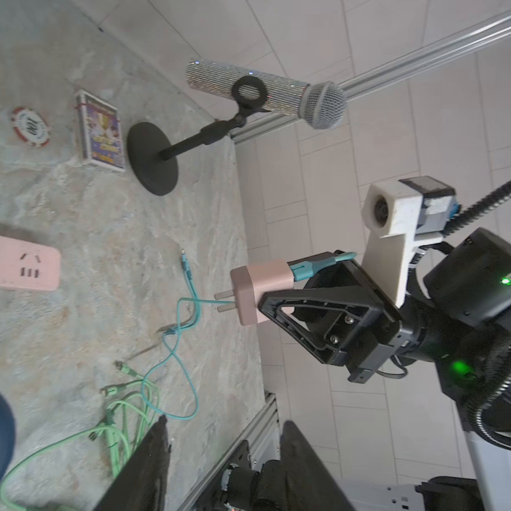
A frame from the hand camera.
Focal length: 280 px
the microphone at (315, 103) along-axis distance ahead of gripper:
32.8 cm.
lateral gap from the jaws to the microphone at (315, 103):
Right: 10.9 cm.
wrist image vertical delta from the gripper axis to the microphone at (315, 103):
Up: 9.9 cm.
